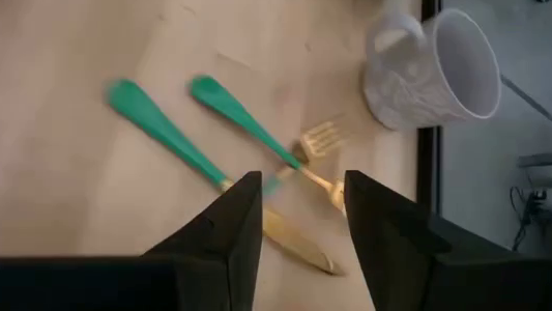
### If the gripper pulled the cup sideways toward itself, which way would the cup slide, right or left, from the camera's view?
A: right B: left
B

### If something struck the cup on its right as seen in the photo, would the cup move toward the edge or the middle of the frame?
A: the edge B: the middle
B

